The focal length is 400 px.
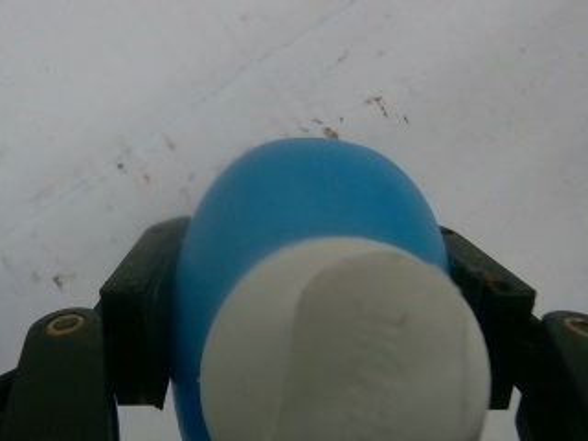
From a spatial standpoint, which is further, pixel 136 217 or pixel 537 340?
pixel 136 217

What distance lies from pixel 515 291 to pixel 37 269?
0.783ft

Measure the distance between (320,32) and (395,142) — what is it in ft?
0.26

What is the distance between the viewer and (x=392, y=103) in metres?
0.24

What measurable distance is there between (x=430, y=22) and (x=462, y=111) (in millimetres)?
56

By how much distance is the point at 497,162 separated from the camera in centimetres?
24.6

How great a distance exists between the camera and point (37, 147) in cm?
22.1

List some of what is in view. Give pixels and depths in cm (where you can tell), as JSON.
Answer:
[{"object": "blue bottle", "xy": [300, 208]}, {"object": "white cap", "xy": [346, 346], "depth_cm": 5.7}]

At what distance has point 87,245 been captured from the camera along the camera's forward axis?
0.22 m

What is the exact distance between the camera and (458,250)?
0.10m

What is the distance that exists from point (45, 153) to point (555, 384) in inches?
9.93

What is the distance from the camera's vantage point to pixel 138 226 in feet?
0.74

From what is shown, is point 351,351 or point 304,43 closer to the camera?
point 351,351

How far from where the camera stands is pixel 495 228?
0.805 feet

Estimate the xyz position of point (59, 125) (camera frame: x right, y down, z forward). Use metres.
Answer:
(-0.138, -0.056, 0.222)

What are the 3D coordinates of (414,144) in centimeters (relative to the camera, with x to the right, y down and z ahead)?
(7.0, -4.5, 24.2)

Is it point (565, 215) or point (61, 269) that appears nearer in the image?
point (61, 269)

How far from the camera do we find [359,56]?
0.787ft
